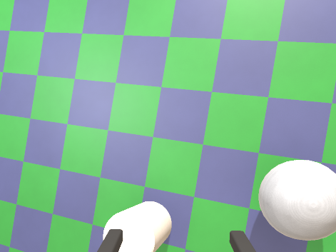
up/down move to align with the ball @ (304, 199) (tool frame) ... up 2.0 cm
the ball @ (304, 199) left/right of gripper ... right
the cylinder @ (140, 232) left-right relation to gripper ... left
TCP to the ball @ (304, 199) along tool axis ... 1.6 cm
